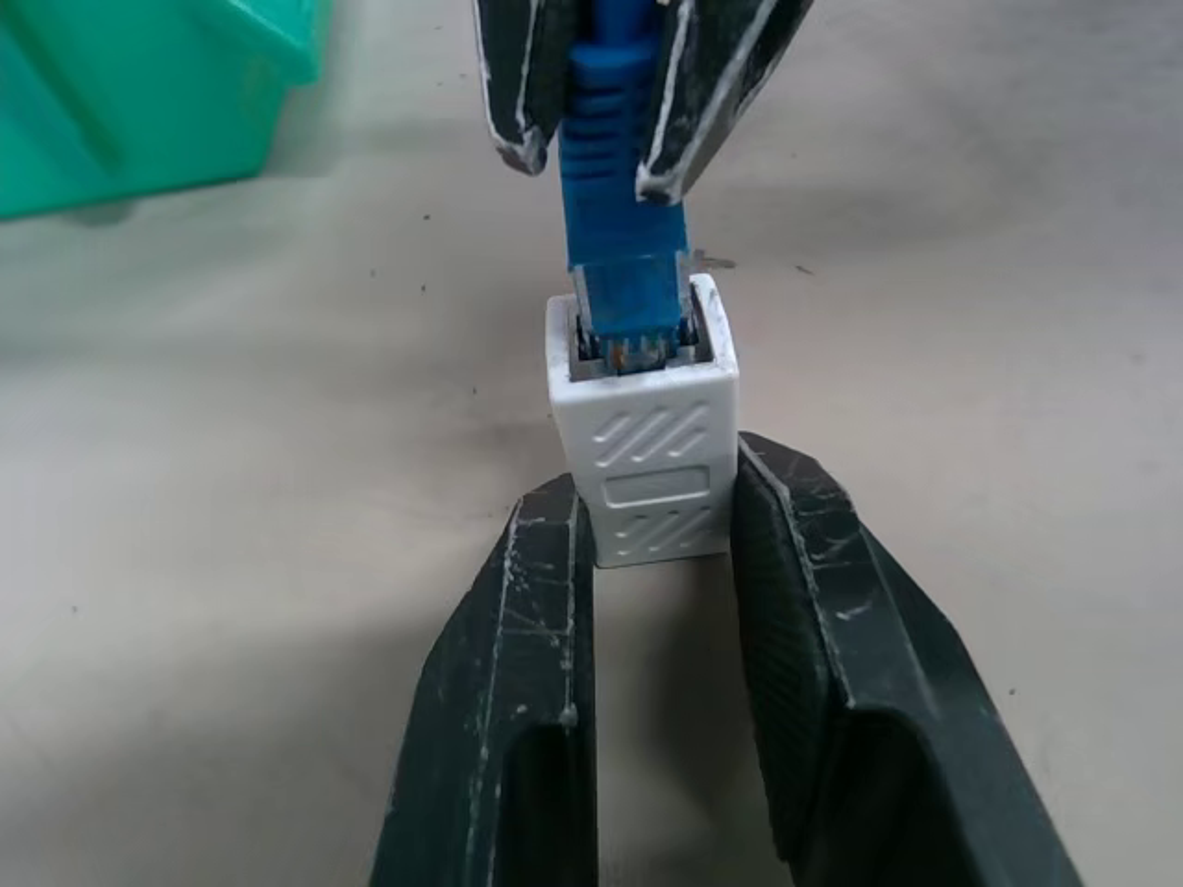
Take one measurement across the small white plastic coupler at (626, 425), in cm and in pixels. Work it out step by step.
Physical span ~ 2.0 cm
Endpoints: (561, 436), (736, 409)
Span in pixels = sqrt((736 - 561)**2 + (436 - 409)**2) = 177 px
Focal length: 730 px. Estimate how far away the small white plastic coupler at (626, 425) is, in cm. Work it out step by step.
Distance = focal length * physical span / span in pixels = 730 * 2.0 / 177 = 8.2 cm
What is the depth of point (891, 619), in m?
0.064
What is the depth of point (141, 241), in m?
0.160
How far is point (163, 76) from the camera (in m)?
0.142
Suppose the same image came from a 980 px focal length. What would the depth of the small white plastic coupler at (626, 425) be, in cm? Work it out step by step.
Distance = focal length * physical span / span in pixels = 980 * 2.0 / 177 = 11.1 cm
